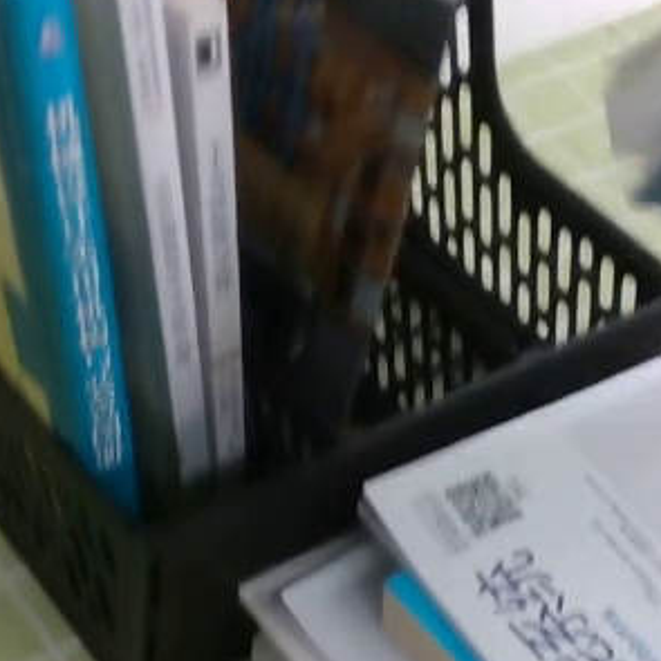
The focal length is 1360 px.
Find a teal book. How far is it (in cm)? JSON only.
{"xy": [21, 7], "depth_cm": 30.9}
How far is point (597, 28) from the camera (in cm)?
84.9
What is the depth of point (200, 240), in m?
0.416
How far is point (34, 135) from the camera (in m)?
0.338
